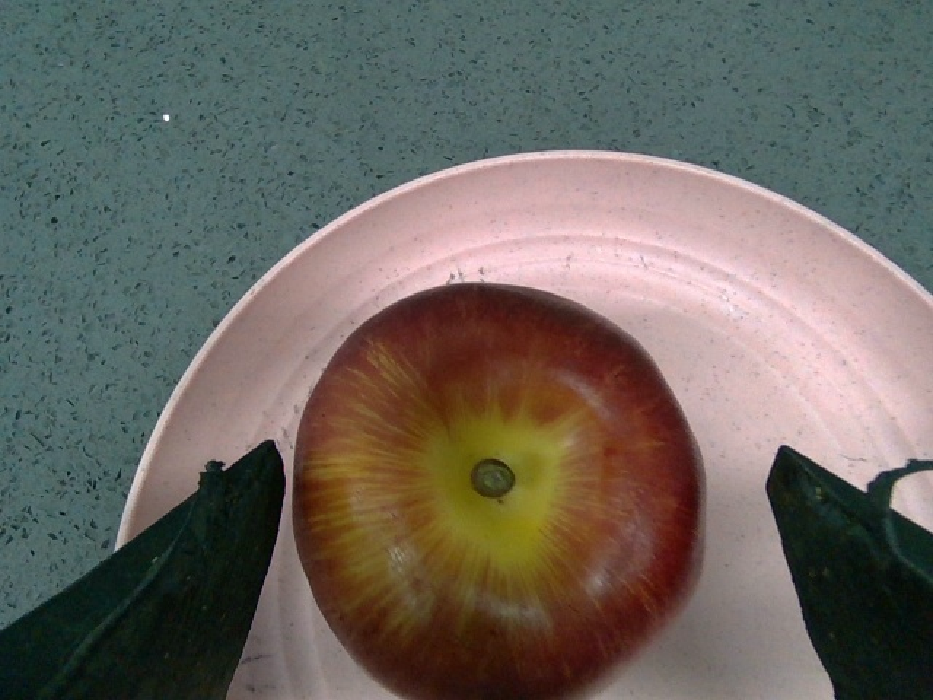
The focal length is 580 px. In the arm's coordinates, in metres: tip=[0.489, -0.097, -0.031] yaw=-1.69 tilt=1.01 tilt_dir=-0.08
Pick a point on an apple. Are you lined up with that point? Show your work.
Apple: pixel (496, 570)
Going straight down, the gripper lands at: (524, 465)
Gap right in the image ~ -0.006 m
Gap up in the image ~ -0.019 m
Image right, in the arm's axes = (cos(yaw), sin(yaw)) = (cos(-1.69), sin(-1.69)) = (-0.119, -0.993)
Image up, in the arm's axes = (-sin(yaw), cos(yaw)) = (0.993, -0.119)
Move = gap right * image right + gap up * image up = -0.006 * (-0.119, -0.993) + (-0.019) * (0.993, -0.119) = (-0.018, 0.008) m
Goal = tip + move = (0.489, -0.097) + (-0.018, 0.008) = (0.471, -0.089) m
Distance to move = sqrt((-0.018)**2 + 0.008**2) = 0.01970 m
Lined up (within 0.02 m)? 0.01970 < 0.02, so yes
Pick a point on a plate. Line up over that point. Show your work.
Plate: pixel (700, 279)
Going straight down, the gripper lands at: (524, 465)
Gap right in the image ~ 0.055 m
Gap up in the image ~ 0.070 m
Image right, in the arm's axes = (cos(yaw), sin(yaw)) = (cos(-1.69), sin(-1.69)) = (-0.119, -0.993)
Image up, in the arm's axes = (-sin(yaw), cos(yaw)) = (0.993, -0.119)
Move = gap right * image right + gap up * image up = 0.055 * (-0.119, -0.993) + 0.070 * (0.993, -0.119) = (0.063, -0.063) m
Goal = tip + move = (0.489, -0.097) + (0.063, -0.063) = (0.552, -0.160) m
Distance to move = sqrt(0.063**2 + (-0.063)**2) = 0.089 m
Already lined up (within 0.02 m)? 0.089 >= 0.02, so no
